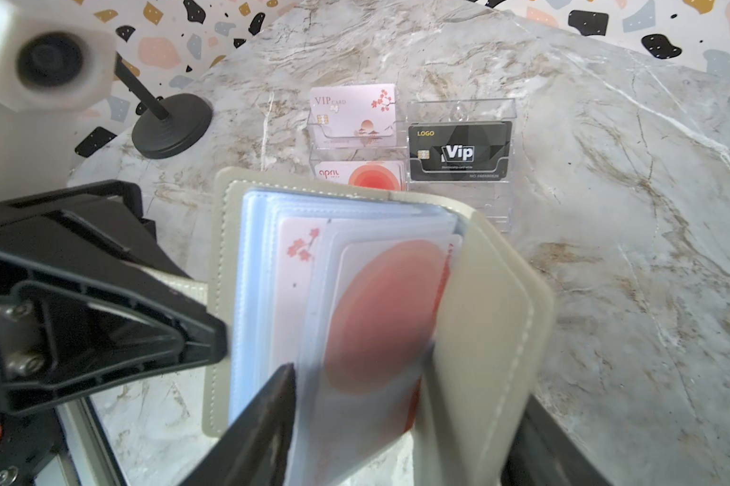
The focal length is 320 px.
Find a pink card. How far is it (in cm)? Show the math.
Position in the image: (355, 115)
Opposite edges: (308, 117), (396, 114)
Span in the image = √((396 − 308)² + (117 − 114)²) = 88 px
Physical span ≈ 9.0 cm
Distance from the camera = focal length × physical span / span in the image = 320 × 9.0 / 88 = 32.7 cm
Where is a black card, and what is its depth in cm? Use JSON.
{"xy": [457, 153], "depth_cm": 30.5}
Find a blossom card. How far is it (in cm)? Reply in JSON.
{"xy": [291, 263], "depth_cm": 9.9}
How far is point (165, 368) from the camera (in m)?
0.12
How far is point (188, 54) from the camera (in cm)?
58.4
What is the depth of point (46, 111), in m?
0.11
